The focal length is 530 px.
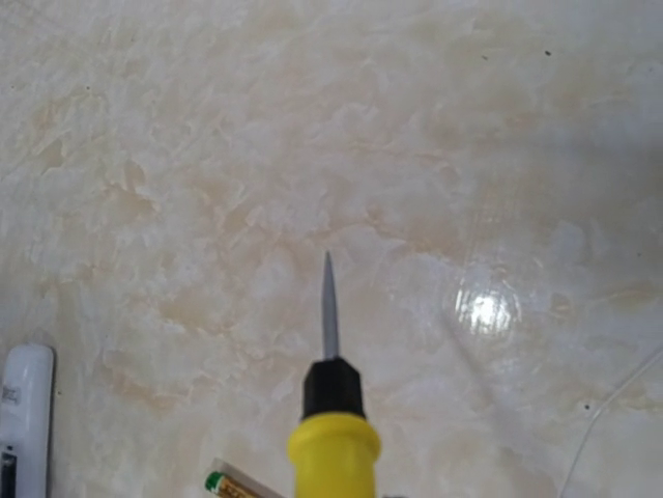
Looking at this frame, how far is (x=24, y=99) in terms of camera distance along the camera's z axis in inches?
17.28

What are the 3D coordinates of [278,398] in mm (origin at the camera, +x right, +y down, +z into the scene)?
(-23, 71, 246)

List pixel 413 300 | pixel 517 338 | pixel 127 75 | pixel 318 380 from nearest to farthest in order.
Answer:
pixel 318 380, pixel 517 338, pixel 413 300, pixel 127 75

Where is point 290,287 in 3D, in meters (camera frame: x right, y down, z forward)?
(-0.017, 0.019, 0.256)

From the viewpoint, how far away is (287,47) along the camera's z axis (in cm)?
29.4

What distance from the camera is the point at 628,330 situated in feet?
0.596

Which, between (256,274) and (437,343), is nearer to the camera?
(437,343)

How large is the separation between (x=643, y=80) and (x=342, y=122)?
0.466 ft

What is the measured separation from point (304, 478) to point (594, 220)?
0.159m

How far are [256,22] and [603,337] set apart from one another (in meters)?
0.261

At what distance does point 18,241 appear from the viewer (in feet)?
1.273

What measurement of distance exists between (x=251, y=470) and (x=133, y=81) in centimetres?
27.5

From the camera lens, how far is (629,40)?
203mm

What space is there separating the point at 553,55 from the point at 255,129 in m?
0.160

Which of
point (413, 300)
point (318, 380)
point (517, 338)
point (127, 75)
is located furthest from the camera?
point (127, 75)

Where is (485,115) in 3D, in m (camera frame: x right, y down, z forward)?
(0.071, -0.060, 0.228)

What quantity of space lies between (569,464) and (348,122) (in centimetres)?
18.4

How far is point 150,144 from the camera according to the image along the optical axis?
33.1 centimetres

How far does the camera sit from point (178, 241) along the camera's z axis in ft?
0.981

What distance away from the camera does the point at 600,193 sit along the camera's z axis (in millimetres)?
197

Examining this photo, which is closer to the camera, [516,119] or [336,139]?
[516,119]

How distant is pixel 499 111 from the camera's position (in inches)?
8.86

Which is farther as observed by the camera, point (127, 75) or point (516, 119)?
point (127, 75)
